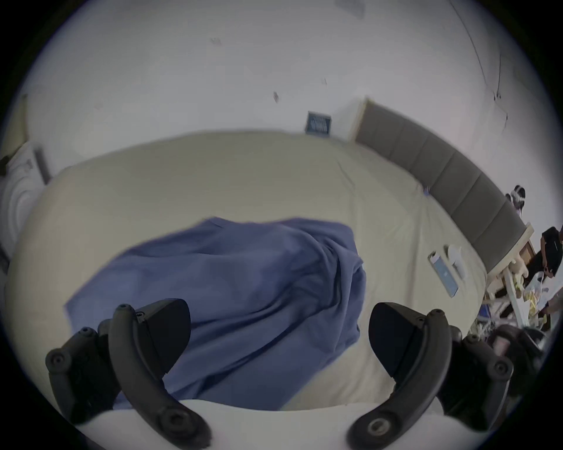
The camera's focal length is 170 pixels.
In this image, is the surface at (189,105) over 46 inches away from the camera?
No.
Report the point-to-point distance between the surface at (178,258) and the surface at (302,289). Answer in a sentence.
The distance from the surface at (178,258) to the surface at (302,289) is 7.5 inches.
Compared with the surface at (302,289), is the surface at (274,212) closer to the camera?
No.
I'd like to know the distance between the surface at (274,212) and the surface at (223,231). Answer in a sentence.
The distance from the surface at (274,212) to the surface at (223,231) is 4.7 inches.
what is distance of the surface at (416,226) to the camera
Answer in a sentence.
The z-distance from the camera to the surface at (416,226) is 16.4 inches.
In this image, which is closer: the surface at (422,181) or the surface at (178,258)? Answer in a sentence.
In the depth comparison of the surface at (422,181) and the surface at (178,258), the closer one is the surface at (178,258).
